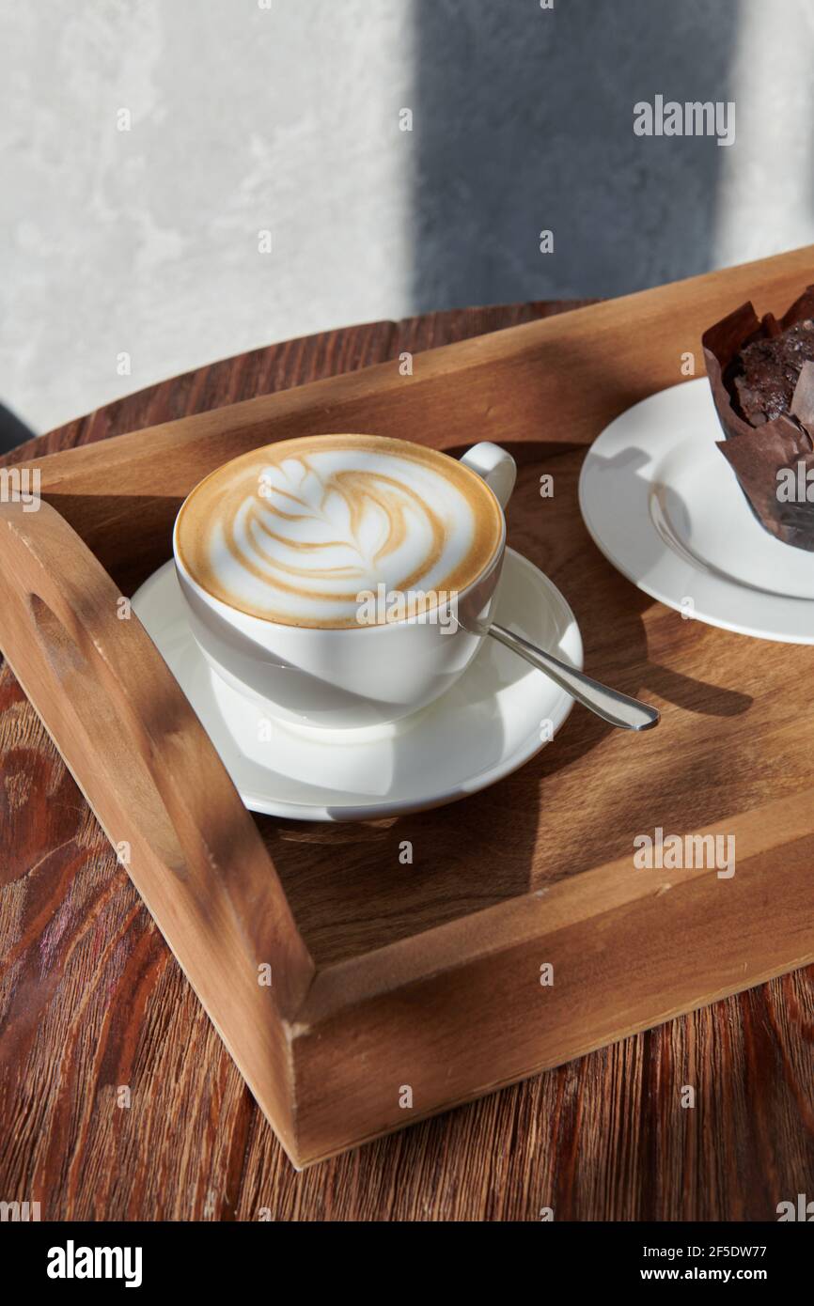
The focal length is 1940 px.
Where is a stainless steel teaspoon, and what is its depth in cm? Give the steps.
Location: (582, 686)
Edge pixels: (489, 629), (650, 727)
Size in pixels = √((650 − 489)² + (727 − 629)²) = 188 px
True size ≈ 6.3 cm
Depth = focal length × true size / size in pixels = 1940 × 6.3 / 188 = 65.0 cm
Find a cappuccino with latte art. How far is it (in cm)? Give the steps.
Location: (337, 529)
Edge pixels: (175, 539), (502, 521)
Size in pixels = √((502 − 175)² + (539 − 521)²) = 327 px
True size ≈ 10.8 cm
Depth = focal length × true size / size in pixels = 1940 × 10.8 / 327 = 64.1 cm
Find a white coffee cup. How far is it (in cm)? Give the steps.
Location: (355, 653)
Edge pixels: (230, 685), (496, 588)
Size in pixels = √((496 − 230)² + (685 − 588)²) = 283 px
True size ≈ 9.0 cm
Depth = focal length × true size / size in pixels = 1940 × 9.0 / 283 = 61.7 cm
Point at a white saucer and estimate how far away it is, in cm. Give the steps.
Location: (381, 753)
Edge pixels: (208, 729), (572, 702)
Size in pixels = √((572 − 208)² + (729 − 702)²) = 365 px
True size ≈ 12.1 cm
Depth = focal length × true size / size in pixels = 1940 × 12.1 / 365 = 64.3 cm
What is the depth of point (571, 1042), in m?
0.595
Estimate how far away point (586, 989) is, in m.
0.581
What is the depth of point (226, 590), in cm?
61.7
